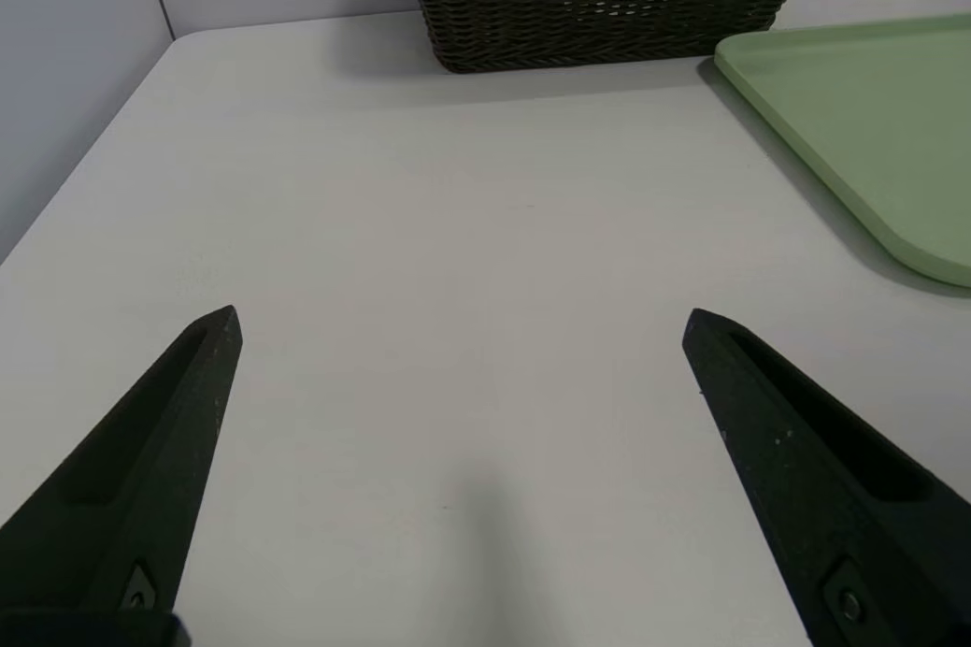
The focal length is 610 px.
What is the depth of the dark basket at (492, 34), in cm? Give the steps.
Real span ≈ 21.1 cm
Opposite edges: (429, 36), (727, 36)
Span in pixels = 727 - 429 = 298 px
Depth = focal length * real span / span in pixels = 610 * 21.1 / 298 = 43.2 cm
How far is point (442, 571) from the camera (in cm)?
18.3
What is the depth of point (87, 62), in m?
0.444
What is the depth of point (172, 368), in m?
0.098
